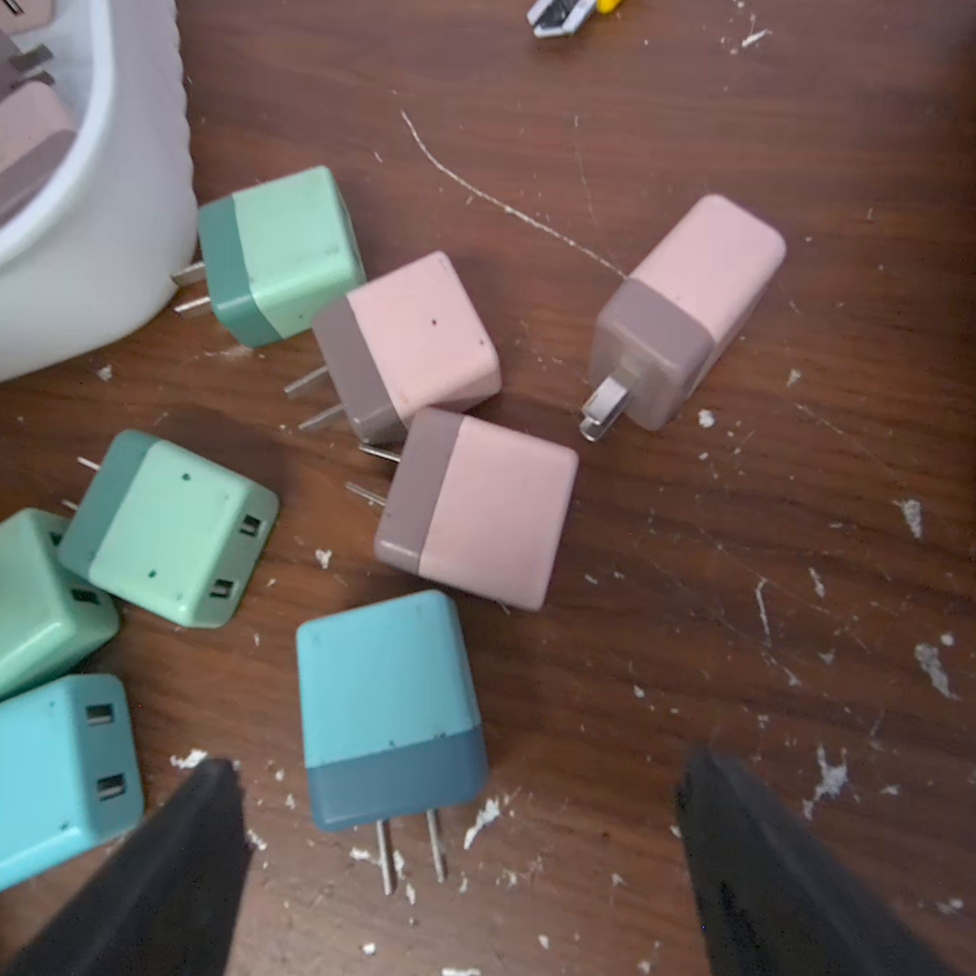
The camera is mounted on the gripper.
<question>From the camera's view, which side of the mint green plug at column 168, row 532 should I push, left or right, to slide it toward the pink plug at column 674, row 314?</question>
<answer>Left</answer>
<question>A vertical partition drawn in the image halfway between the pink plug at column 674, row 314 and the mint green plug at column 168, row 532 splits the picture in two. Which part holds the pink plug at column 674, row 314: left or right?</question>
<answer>Right</answer>
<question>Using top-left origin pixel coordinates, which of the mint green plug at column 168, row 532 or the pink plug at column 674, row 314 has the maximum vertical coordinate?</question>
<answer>The mint green plug</answer>
